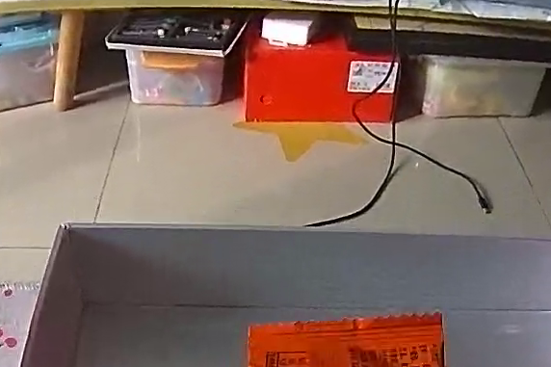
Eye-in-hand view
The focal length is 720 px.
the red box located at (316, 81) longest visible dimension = 21.9 cm
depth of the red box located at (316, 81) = 99.7 cm
